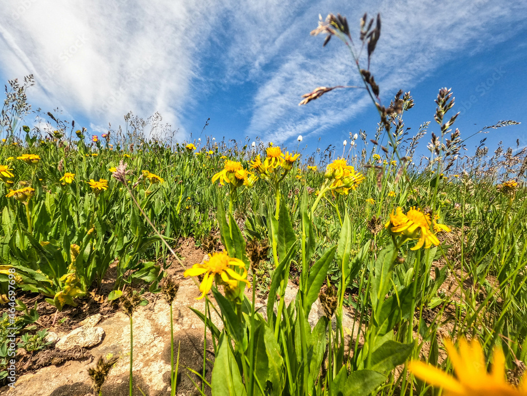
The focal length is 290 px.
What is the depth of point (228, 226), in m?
0.27
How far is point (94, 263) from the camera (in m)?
0.36
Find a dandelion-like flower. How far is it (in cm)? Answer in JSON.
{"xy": [218, 272], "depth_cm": 19.2}
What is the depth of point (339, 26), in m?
0.19
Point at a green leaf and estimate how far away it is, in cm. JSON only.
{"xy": [307, 226], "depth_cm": 27.9}
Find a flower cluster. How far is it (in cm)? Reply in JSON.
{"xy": [416, 227], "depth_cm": 22.7}
